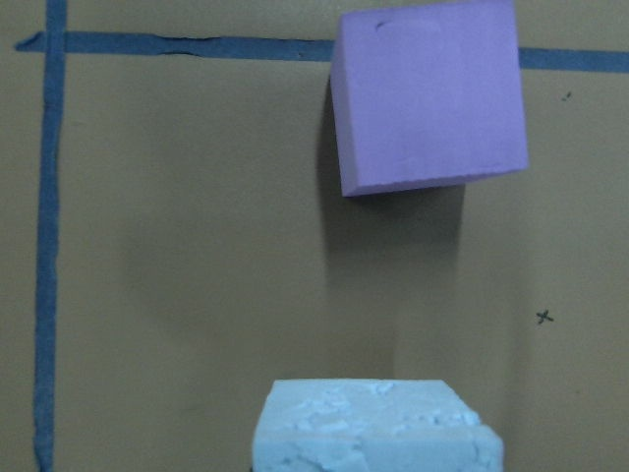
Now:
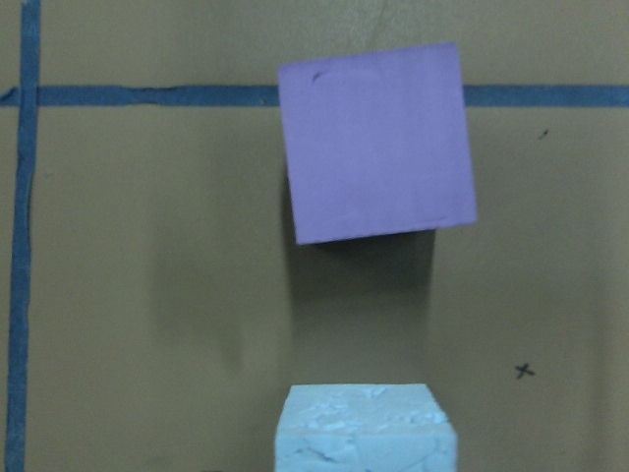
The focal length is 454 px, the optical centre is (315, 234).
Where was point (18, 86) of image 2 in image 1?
[44, 30]
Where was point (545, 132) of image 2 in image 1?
[569, 94]
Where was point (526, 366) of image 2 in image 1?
[546, 313]
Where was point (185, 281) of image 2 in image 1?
[220, 234]
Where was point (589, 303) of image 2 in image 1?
[602, 256]
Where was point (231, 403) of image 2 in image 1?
[266, 353]
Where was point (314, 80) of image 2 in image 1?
[377, 26]
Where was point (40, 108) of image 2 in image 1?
[68, 55]
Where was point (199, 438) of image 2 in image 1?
[234, 387]
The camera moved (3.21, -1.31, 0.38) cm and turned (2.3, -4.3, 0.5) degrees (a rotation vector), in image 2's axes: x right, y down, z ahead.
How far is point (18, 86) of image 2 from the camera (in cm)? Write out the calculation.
In image 1: (44, 30)
Lens distortion: small
Corrected for the turn = (44, 30) rotated by (-2.3, 4.3, -0.5) degrees = (91, 61)
Shift in x = 91 - 18 = 73 px
Pixels from centre = 91 - 315 = -224 px
Depth = (focal length × move right - pixels from centre × move ahead) / shift = (454 × 3.21 - (-224) × 0.38) / 73 = (1457.34 - (-85.12)) / 73 = 1542.46 / 73 = 21.1 cm
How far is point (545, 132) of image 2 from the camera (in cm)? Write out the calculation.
In image 1: (569, 94)
Lens distortion: small
Corrected for the turn = (569, 94) rotated by (-2.3, 4.3, -0.5) degrees = (611, 105)
Shift in x = 611 - 545 = 66 px
Pixels from centre = 611 - 315 = 296 px
Depth = (focal length × move right - pixels from centre × move ahead) / shift = (454 × 3.21 - 296 × 0.38) / 66 = (1457.34 - 112.48) / 66 = 1344.86 / 66 = 20.4 cm
